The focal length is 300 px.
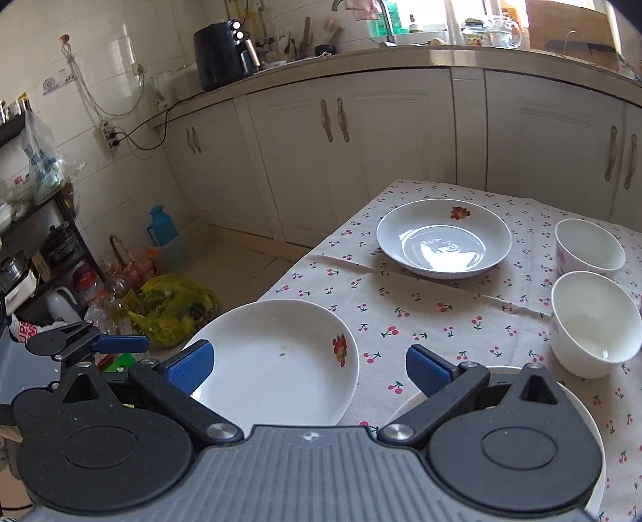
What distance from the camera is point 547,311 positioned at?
0.818 feet

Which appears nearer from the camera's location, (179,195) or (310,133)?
(310,133)

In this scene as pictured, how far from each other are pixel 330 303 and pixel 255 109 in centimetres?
94.3

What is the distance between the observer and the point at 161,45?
1.260 metres

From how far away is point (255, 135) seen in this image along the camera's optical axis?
107.0cm

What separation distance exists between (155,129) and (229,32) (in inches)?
31.90

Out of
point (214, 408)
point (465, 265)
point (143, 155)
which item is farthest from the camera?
point (143, 155)

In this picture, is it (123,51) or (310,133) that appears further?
(123,51)

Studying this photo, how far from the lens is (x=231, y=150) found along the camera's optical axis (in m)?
1.206

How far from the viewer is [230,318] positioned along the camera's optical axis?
314 millimetres

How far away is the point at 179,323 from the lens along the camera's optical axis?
3.584 feet

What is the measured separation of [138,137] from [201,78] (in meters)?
0.640

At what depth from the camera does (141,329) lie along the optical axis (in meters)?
1.037

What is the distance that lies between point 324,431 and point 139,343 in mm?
250

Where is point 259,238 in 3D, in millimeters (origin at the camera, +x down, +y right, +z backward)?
(-188, -260, -1489)

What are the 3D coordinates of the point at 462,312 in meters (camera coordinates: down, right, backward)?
(0.039, 0.160, -0.285)

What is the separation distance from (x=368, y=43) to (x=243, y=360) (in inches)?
51.95

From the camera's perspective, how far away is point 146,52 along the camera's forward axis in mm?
1214

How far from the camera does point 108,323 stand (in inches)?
40.10

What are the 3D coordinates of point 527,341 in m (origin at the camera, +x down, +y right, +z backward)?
(0.064, 0.211, -0.231)

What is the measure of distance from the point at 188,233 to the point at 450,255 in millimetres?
1528

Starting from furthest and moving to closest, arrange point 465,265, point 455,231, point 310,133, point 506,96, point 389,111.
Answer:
point 310,133
point 389,111
point 506,96
point 455,231
point 465,265

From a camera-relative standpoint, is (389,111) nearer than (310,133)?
Yes
